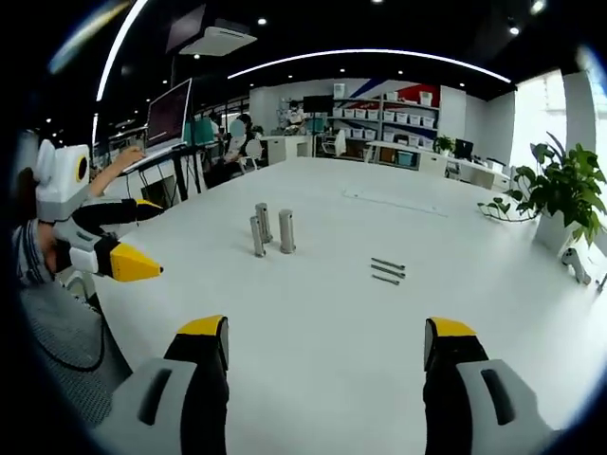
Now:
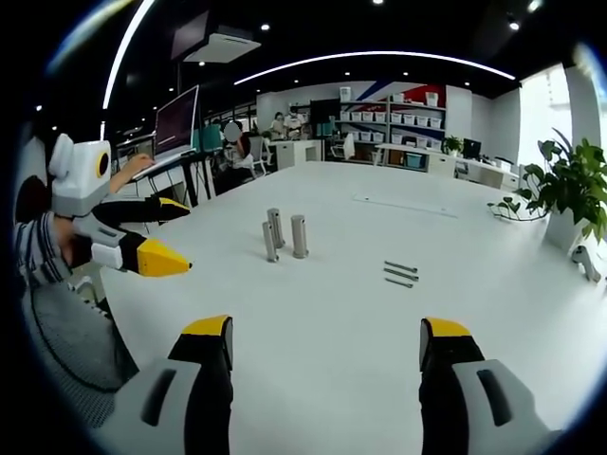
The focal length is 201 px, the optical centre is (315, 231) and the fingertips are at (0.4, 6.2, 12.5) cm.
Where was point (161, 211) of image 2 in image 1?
[138, 211]
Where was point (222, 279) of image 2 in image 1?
[210, 275]
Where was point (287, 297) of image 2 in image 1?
[275, 292]
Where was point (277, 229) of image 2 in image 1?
[264, 224]
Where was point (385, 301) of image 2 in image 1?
[372, 298]
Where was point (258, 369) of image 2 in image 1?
[251, 367]
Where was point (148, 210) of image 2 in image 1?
[125, 211]
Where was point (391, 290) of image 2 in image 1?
[378, 288]
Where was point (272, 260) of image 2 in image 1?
[260, 255]
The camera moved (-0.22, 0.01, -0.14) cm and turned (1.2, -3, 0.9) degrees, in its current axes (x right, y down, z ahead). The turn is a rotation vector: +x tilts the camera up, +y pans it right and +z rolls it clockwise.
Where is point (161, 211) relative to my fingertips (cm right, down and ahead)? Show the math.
Match in image 1: (138, 211)
Lens distortion: too large to triangulate
Estimated depth: about 19.3 cm
Right of the camera: about -18.9 cm
Down from the camera: about -2.4 cm
From the fingertips = (right, down, depth) - fingertips = (-18.9, -2.4, 19.3) - (0.4, 6.2, 12.5) = (-19.3, -8.6, 6.8) cm
Would closing now pinch that exact spot? no
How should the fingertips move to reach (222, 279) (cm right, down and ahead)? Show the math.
Match in image 1: (210, 275)
Lens distortion: too large to triangulate
Estimated depth: about 25.9 cm
Right of the camera: about -13.2 cm
Down from the camera: about 6.8 cm
From the fingertips = (right, down, depth) - fingertips = (-13.2, 6.8, 25.9) - (0.4, 6.2, 12.5) = (-13.6, 0.6, 13.4) cm
Would closing now pinch that exact spot? no
